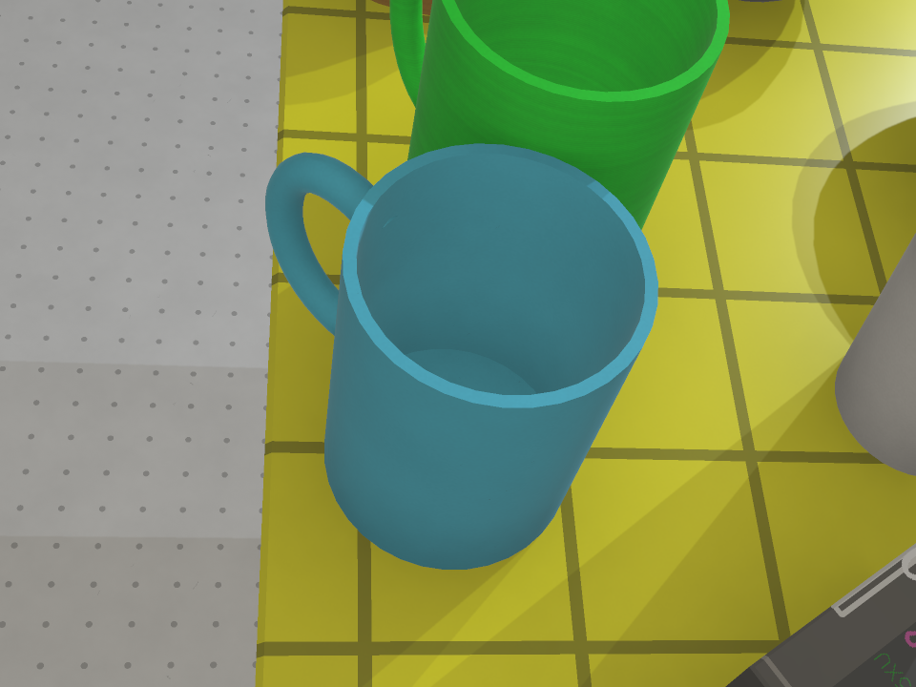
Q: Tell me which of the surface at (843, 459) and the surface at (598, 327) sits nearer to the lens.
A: surface at (598, 327)
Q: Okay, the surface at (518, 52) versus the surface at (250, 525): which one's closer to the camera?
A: surface at (518, 52)
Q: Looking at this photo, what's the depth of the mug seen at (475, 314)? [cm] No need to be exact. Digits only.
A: 34
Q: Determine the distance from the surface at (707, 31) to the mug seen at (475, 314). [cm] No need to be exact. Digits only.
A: 10
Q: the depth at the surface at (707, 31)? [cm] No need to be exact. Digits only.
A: 29
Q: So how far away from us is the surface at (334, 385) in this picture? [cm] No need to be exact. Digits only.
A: 29
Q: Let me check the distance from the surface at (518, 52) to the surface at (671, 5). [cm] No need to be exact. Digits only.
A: 5
